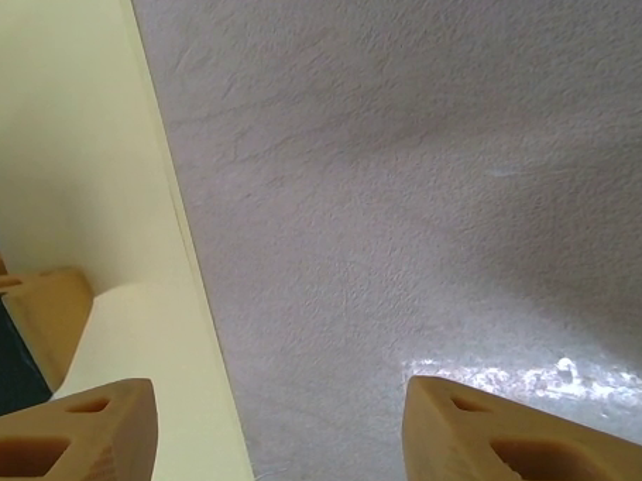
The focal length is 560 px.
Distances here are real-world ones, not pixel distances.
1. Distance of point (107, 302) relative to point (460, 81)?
0.154 meters
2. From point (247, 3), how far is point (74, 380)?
0.194 meters
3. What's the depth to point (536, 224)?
0.100 meters
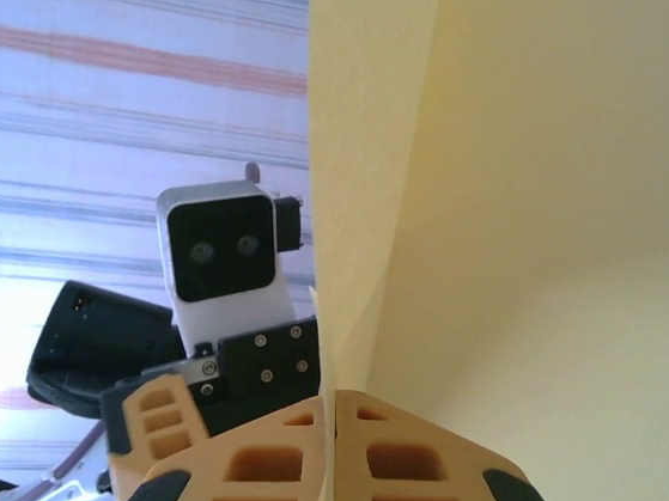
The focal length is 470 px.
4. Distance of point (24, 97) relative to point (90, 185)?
0.137 meters
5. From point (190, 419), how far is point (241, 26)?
0.628 meters
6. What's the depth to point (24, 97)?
0.613 meters
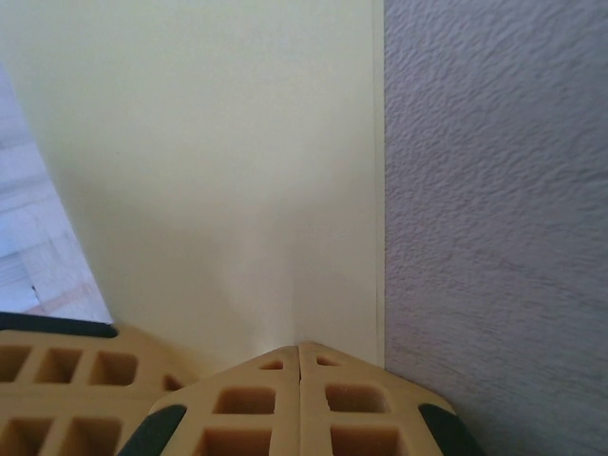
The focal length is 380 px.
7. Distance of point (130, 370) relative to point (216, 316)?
0.026 meters
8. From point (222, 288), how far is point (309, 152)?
0.053 meters
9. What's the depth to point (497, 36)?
0.039 meters
